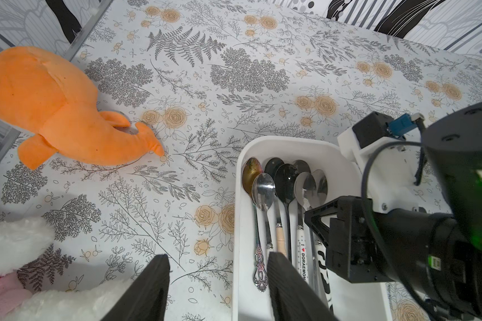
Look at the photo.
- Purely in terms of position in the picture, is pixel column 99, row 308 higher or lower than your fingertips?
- Pixel column 99, row 308 is lower in the picture.
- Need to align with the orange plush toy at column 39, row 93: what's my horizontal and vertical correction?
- For the TCP to aim directly at the orange plush toy at column 39, row 93, the required in-plane correction is 21.3 cm to the left and 4.5 cm up.
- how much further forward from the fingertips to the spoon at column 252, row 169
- The forward distance from the fingertips along the gripper's pointing direction to the spoon at column 252, row 169 is 18.0 cm.
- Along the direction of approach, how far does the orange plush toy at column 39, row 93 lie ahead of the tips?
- Ignoring sideways offset, the orange plush toy at column 39, row 93 is ahead of the fingertips along the tool axis by 17.3 cm.
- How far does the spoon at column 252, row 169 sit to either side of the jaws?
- To line the gripper up with the spoon at column 252, row 169, it needs to move 5.5 cm to the right.
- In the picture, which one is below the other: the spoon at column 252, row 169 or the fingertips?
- In the picture, the fingertips are below the spoon at column 252, row 169.
